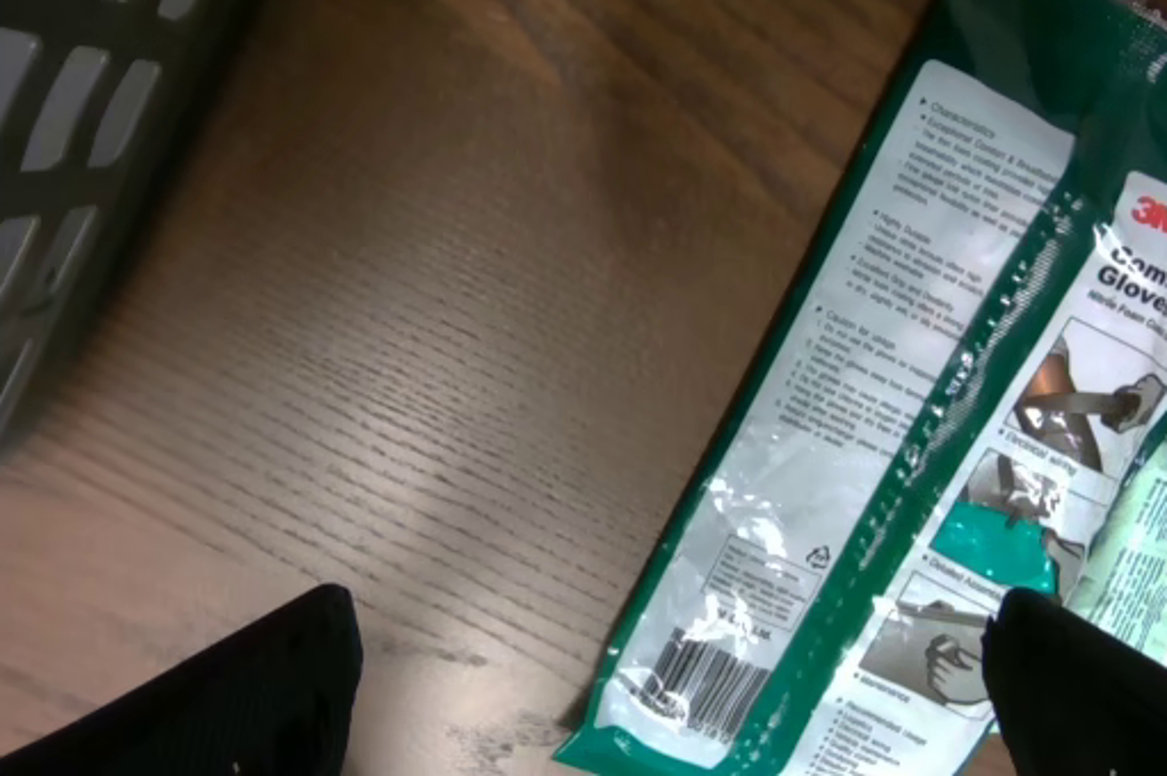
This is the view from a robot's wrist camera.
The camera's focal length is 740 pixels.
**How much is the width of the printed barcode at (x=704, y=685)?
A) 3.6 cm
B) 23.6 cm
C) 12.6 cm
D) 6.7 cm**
A)

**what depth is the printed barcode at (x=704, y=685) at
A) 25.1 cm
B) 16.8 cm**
A)

